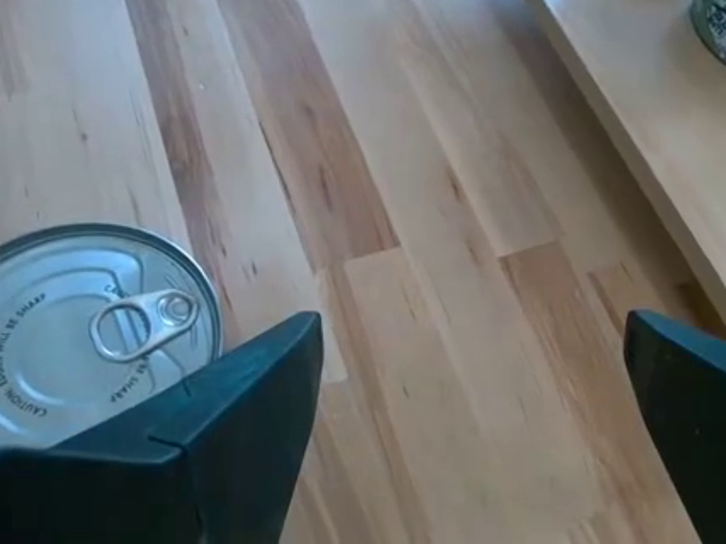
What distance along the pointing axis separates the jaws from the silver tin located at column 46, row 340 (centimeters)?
5.3
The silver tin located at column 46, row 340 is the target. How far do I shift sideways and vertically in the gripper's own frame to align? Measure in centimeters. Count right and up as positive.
-13.1, -3.4
